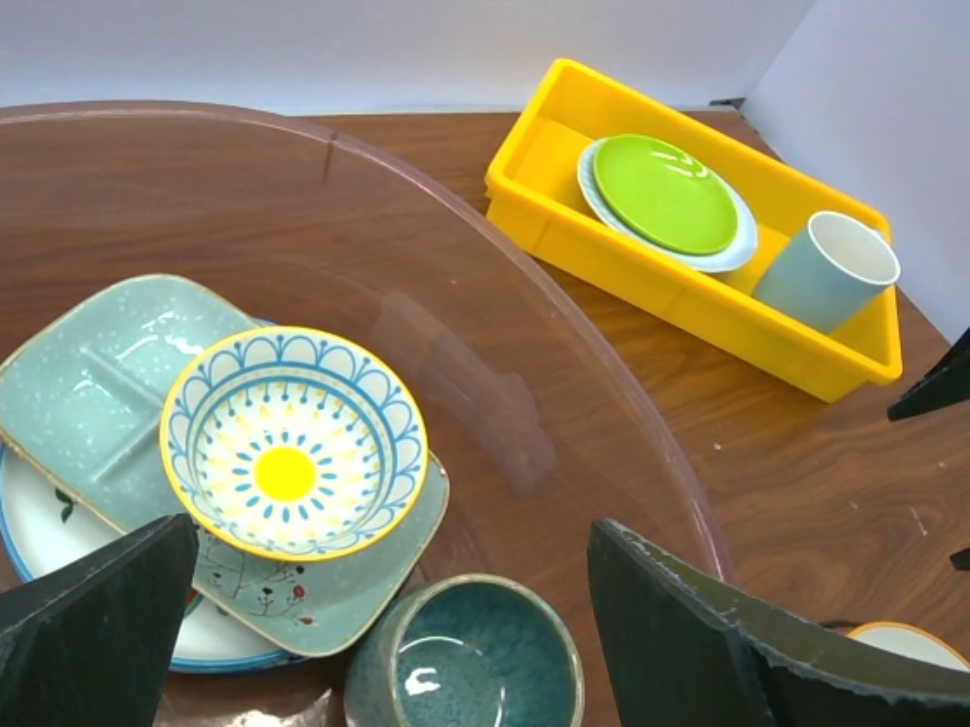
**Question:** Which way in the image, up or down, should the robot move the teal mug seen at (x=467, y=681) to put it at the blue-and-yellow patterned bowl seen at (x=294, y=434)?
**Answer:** up

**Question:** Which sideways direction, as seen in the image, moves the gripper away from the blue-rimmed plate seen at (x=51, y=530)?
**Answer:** right

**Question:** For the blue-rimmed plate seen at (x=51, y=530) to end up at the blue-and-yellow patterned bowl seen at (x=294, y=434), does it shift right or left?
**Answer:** right

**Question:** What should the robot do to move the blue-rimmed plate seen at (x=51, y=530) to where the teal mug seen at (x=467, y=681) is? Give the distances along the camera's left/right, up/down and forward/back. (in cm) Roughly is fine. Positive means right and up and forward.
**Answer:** [19, -9, 6]

